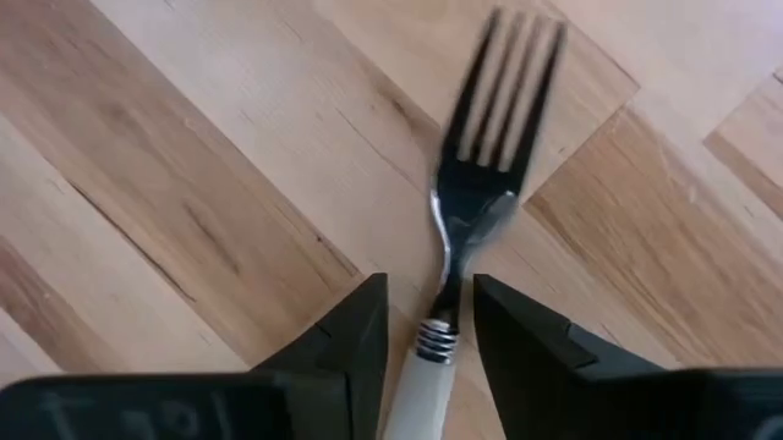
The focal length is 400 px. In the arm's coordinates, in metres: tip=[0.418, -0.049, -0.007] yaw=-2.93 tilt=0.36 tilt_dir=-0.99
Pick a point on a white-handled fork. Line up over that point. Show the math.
White-handled fork: at (471, 220)
Going straight down, the gripper lands at: (436, 287)
Error right in the picture ~ 0.009 m
Error up in the picture ~ 0.019 m
Picture right, in the arm's axes = (cos(yaw), sin(yaw)) = (cos(-2.93), sin(-2.93)) = (-0.978, -0.210)
Picture up, in the arm's axes = (-sin(yaw), cos(yaw)) = (0.210, -0.978)
Move = error right * picture right + error up * picture up = 0.009 * (-0.978, -0.210) + 0.019 * (0.210, -0.978) = (-0.005, -0.020) m
New position = tip + move = (0.418, -0.049) + (-0.005, -0.020) = (0.413, -0.069) m
Distance to move = sqrt((-0.005)**2 + (-0.020)**2) = 0.021 m
Lined up already (within 0.02 m)? 0.021 >= 0.02, so no
